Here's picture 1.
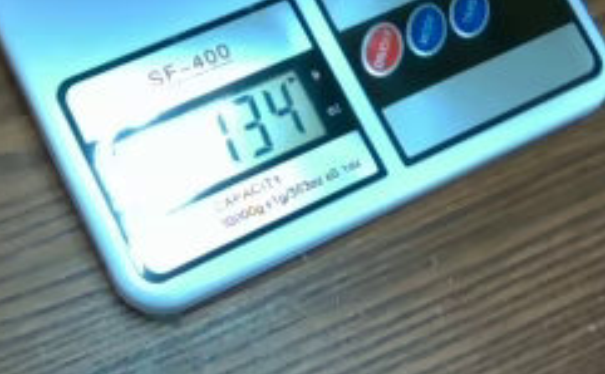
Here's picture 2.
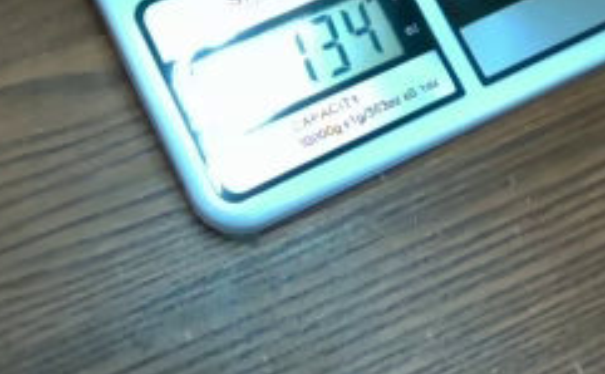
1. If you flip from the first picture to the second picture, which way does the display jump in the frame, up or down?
Up.
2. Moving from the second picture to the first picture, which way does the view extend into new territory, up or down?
Up.
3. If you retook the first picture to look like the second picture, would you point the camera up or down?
Down.
